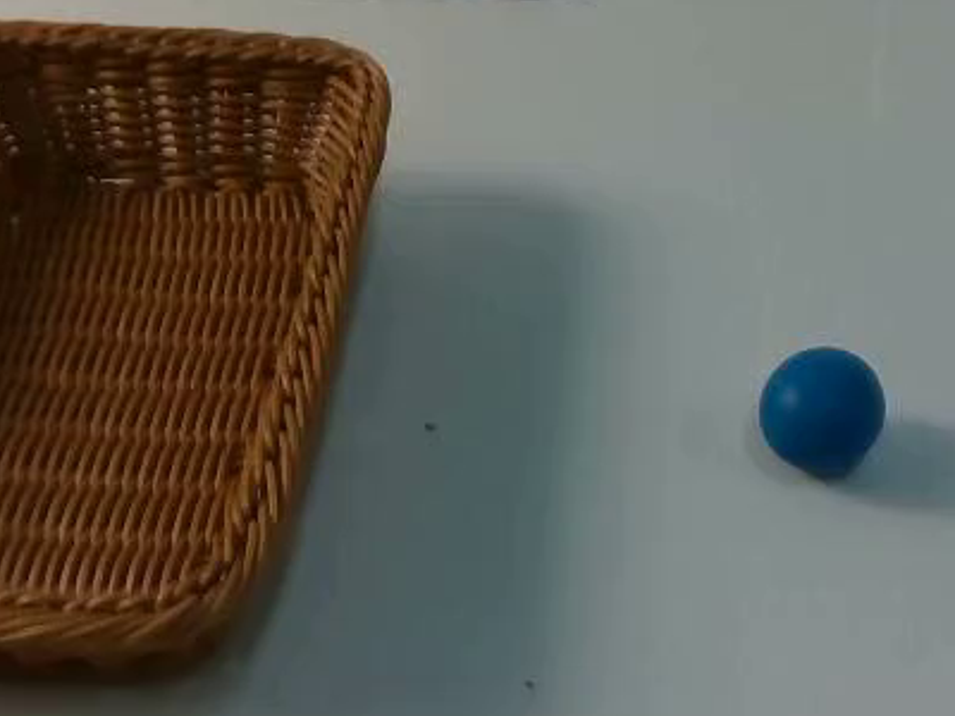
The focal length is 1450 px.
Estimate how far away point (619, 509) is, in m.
0.515
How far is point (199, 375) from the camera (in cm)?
55.3
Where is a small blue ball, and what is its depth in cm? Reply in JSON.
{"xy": [824, 411], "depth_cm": 49.4}
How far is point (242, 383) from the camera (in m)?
0.550
